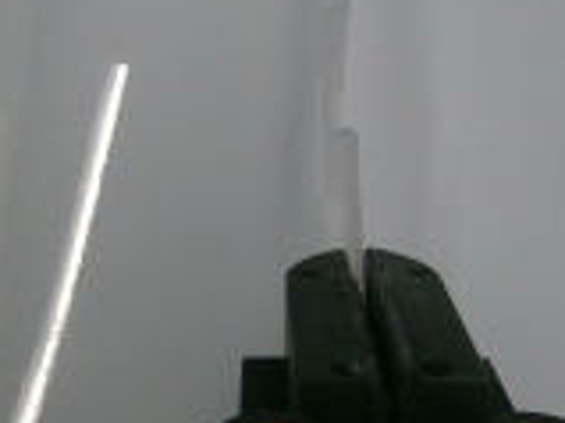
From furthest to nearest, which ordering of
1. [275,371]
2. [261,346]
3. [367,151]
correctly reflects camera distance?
1. [367,151]
2. [261,346]
3. [275,371]

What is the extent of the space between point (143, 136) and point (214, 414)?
2.40 inches

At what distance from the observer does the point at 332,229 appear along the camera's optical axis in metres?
0.14

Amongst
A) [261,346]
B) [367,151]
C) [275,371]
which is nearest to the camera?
[275,371]

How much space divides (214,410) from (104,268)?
1.35 inches

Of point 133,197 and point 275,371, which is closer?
point 275,371

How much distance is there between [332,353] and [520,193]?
7.9cm

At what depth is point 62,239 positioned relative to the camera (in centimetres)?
14.1

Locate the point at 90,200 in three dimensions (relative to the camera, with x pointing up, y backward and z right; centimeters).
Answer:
(0.2, -14.6, -3.6)

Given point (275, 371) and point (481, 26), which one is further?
point (481, 26)

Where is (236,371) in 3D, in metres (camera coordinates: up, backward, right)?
(-0.026, -0.124, -0.007)

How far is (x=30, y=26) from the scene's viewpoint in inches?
6.67

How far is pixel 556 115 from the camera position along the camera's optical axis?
154 millimetres

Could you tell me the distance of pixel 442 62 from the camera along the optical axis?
6.33 inches

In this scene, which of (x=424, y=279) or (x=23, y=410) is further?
(x=23, y=410)

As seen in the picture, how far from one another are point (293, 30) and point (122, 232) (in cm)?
5.9

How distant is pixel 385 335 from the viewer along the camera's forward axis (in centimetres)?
8.8

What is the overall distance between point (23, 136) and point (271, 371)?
89mm

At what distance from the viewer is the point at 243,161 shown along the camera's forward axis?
5.94 inches

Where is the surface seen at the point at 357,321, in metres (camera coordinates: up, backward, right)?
(-0.013, -0.090, 0.009)

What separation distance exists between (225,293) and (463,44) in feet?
0.24

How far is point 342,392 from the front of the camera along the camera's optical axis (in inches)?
3.05

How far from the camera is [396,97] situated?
0.16 meters
